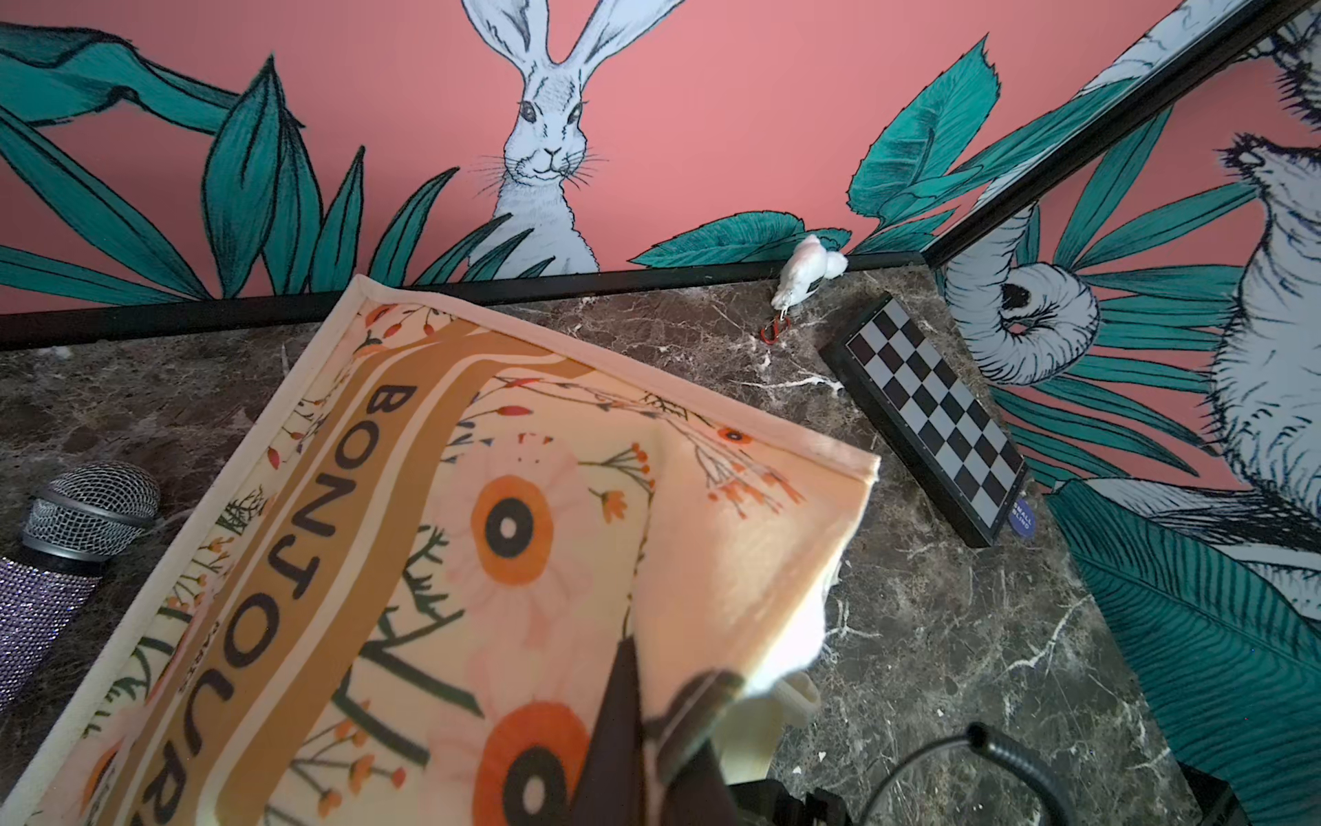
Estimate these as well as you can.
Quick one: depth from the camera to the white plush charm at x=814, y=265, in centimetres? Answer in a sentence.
The distance from the camera to the white plush charm at x=814, y=265 is 53.1 centimetres.
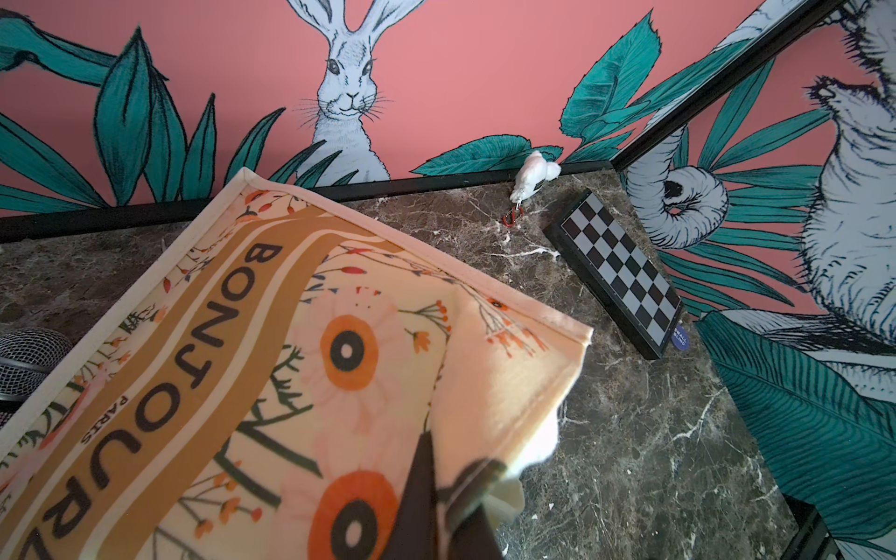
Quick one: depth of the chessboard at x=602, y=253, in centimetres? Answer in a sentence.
The distance from the camera to the chessboard at x=602, y=253 is 56.1 centimetres.
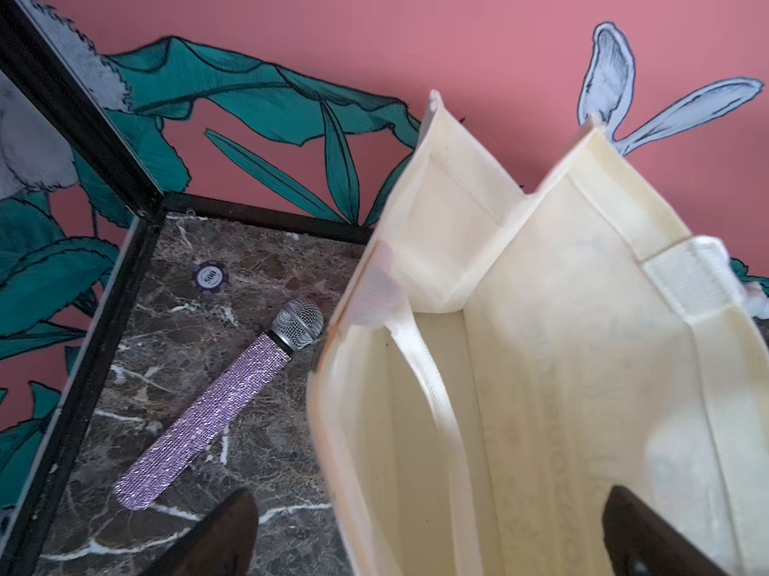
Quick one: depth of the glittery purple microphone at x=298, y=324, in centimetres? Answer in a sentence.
The distance from the camera to the glittery purple microphone at x=298, y=324 is 38.6 centimetres.
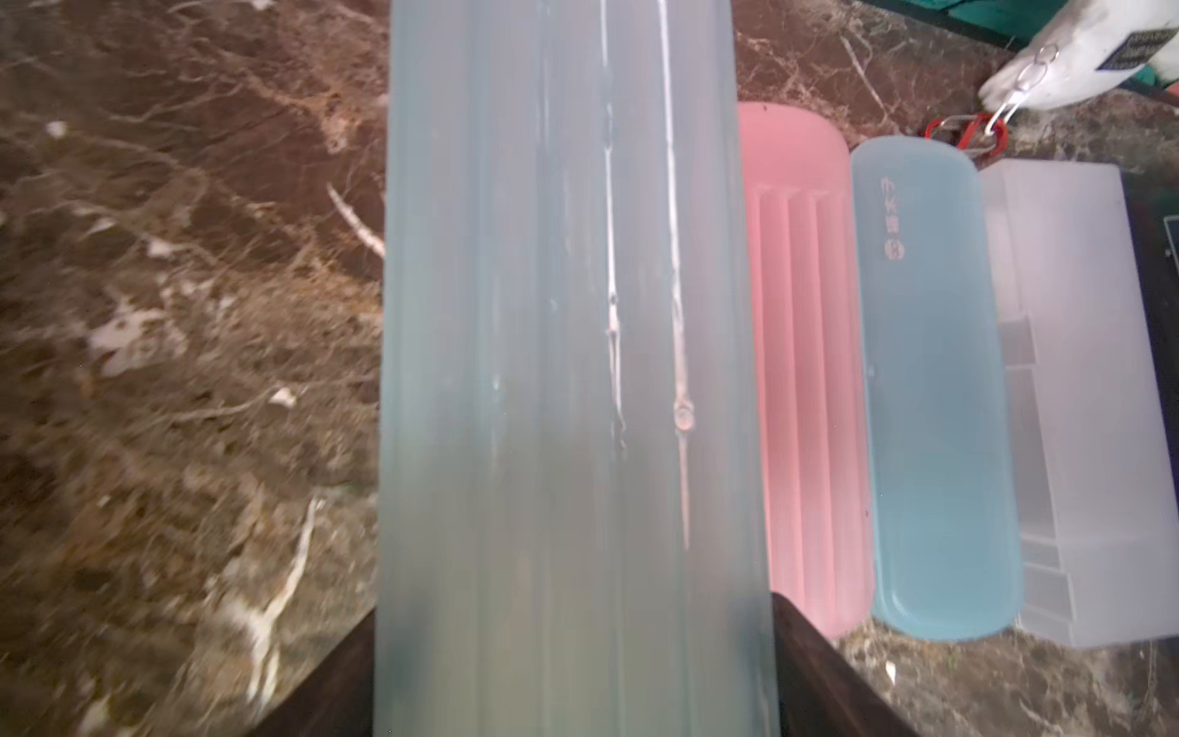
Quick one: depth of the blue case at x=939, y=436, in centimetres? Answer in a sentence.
The distance from the camera to the blue case at x=939, y=436 is 18.4 centimetres.
